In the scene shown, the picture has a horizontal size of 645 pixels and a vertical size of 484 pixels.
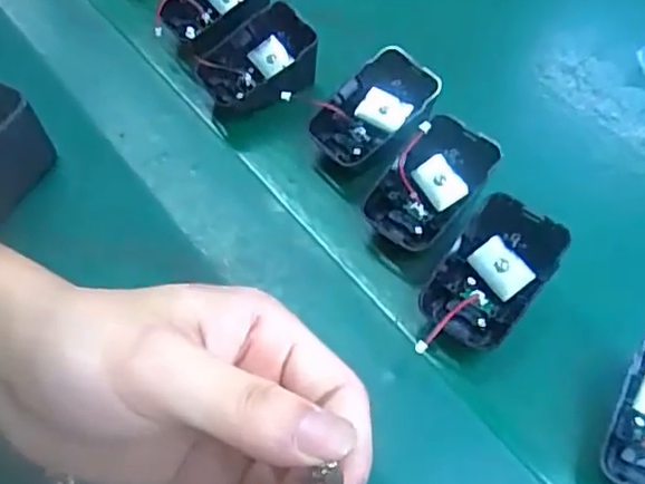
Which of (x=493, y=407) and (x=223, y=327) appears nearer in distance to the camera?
(x=223, y=327)

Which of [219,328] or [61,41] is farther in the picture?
[61,41]

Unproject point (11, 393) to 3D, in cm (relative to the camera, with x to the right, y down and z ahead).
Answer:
(-9.5, 4.6, 20.6)

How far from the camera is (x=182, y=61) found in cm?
41.9

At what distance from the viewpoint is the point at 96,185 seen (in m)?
0.393

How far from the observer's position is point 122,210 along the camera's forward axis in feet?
1.296

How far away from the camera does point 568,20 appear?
0.698m

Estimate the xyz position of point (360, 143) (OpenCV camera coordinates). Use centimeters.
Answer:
(2.1, -5.4, 36.9)

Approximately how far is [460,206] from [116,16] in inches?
11.13

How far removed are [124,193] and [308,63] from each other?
134mm

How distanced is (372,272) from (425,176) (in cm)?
5.7

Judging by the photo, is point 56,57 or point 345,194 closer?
point 345,194

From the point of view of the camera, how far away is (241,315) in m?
0.208

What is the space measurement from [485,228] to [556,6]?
493 millimetres

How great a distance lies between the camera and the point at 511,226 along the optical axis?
0.315 meters

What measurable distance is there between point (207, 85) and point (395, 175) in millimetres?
138

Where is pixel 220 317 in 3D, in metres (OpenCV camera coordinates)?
(-0.031, 0.023, 0.204)

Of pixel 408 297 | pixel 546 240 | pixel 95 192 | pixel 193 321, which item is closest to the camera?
pixel 193 321

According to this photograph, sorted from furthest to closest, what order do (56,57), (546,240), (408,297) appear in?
1. (56,57)
2. (408,297)
3. (546,240)

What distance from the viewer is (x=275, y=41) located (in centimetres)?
39.9

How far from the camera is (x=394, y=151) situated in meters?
0.350

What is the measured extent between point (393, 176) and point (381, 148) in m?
0.018

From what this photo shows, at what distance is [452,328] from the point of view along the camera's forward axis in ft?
1.032
